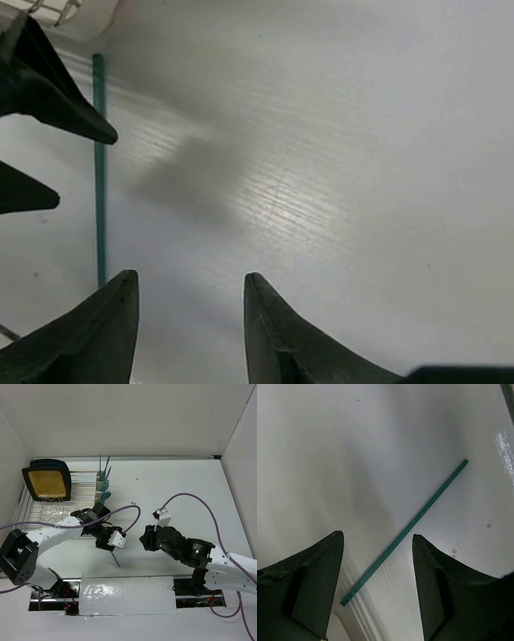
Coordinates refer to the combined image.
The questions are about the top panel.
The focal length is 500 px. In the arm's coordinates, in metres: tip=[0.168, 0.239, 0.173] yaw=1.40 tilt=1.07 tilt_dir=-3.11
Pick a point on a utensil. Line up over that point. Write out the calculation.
Utensil: pixel (98, 174)
Spot straight below the gripper: (291, 292)
Gap right in the image ≈ -0.135 m
Gap up in the image ≈ 0.083 m
Image right, in the arm's axes = (cos(yaw), sin(yaw)) = (cos(1.40), sin(1.40)) = (0.170, 0.985)
Image up, in the arm's axes = (-sin(yaw), cos(yaw)) = (-0.985, 0.170)
Move = gap right × image right + gap up × image up = -0.135 × (0.170, 0.985) + 0.083 × (-0.985, 0.170) = (-0.105, -0.119) m
Goal = tip + move = (0.168, 0.239) + (-0.105, -0.119) = (0.063, 0.120) m
Length of the move = √((-0.105)² + (-0.119)²) = 0.159 m
Lined up to begin with (within 0.02 m)? 0.159 ≥ 0.02, so no
